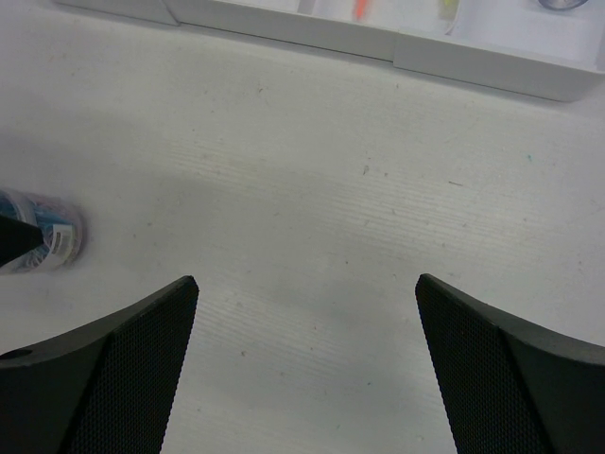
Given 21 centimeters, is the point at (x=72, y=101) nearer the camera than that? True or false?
False

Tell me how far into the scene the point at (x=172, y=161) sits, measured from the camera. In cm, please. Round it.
29 centimeters

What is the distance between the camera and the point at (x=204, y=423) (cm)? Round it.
27 centimeters

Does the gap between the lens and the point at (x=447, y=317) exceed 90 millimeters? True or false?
True

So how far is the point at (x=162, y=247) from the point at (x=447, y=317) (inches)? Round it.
9 inches

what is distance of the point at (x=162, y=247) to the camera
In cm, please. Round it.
29 centimeters

